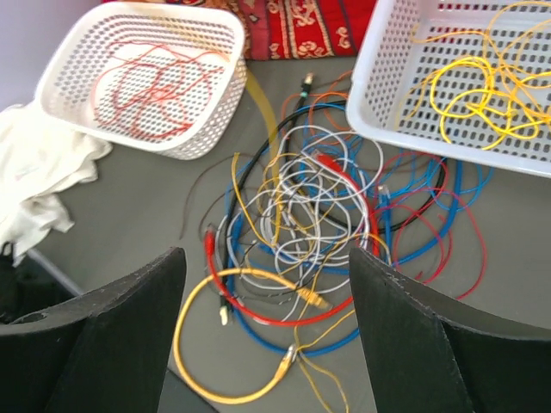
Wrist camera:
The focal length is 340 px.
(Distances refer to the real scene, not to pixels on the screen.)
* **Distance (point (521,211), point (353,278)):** 0.34 metres
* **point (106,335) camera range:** 0.08 metres
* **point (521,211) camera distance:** 0.38 metres
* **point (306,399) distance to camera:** 0.38 metres
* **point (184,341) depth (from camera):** 0.45 metres
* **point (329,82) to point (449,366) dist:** 0.50 metres
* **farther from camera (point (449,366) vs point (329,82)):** point (329,82)
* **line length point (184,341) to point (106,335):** 0.41 metres
